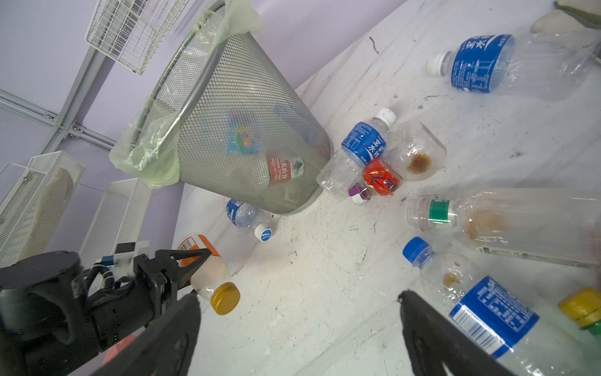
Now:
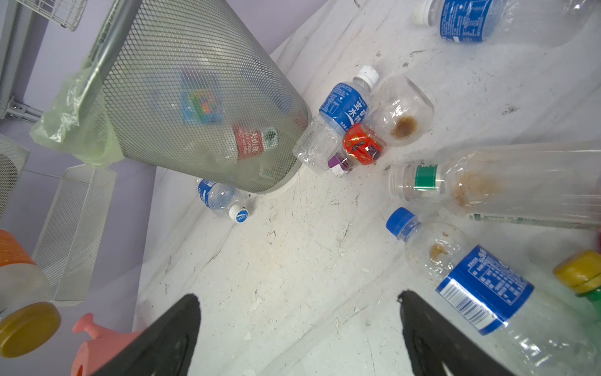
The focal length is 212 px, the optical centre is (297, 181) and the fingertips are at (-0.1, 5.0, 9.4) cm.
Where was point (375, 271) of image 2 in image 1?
[392, 295]
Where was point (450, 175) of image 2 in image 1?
[461, 211]
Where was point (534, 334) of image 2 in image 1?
[539, 360]
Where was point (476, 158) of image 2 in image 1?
[485, 197]
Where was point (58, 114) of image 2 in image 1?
[143, 149]
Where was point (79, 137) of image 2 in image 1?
[153, 166]
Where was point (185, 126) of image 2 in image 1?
[228, 156]
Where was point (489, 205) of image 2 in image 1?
[497, 241]
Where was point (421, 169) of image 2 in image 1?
[435, 204]
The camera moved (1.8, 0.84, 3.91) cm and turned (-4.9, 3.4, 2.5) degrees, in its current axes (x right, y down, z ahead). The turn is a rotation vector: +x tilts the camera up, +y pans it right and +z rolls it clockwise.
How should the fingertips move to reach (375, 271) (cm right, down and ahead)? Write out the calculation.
Match in image 1: (392, 295)
Lens distortion: small
With the camera's turn undone = (392, 295) rotated by (4.9, -3.4, -2.5) degrees = (378, 267)
Shift in y = 267 - 271 = -4 px, too small to triangulate
Depth: about 26.9 cm
Right of the camera: about 10.0 cm
Down from the camera: about 10.7 cm
Offset = (right, down, depth) - fingertips = (10.0, 10.7, 26.9) - (-0.1, 5.0, 9.4) = (10.1, 5.7, 17.5) cm
Would the fingertips close on that exact spot? no
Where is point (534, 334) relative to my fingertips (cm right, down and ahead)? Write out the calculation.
Match in image 1: (539, 360)
Lens distortion: small
With the camera's turn undone = (539, 360) rotated by (4.9, -3.4, -2.5) degrees = (505, 313)
Shift in x = 505 - 534 = -29 px
Pixels from centre = 505 - 297 = 208 px
Depth = (focal length * move right - pixels from centre * move ahead) / shift = (212 * 1.8 - 208 * 3.91) / (-29) = (381.6 - 813.28) / (-29) = -431.68 / (-29) = 14.9 cm
Right of the camera: about 16.7 cm
Down from the camera: about 10.1 cm
Offset = (right, down, depth) - fingertips = (16.7, 10.1, 14.9) - (-0.1, 5.0, 9.4) = (16.8, 5.1, 5.5) cm
Would the fingertips close on that exact spot? no
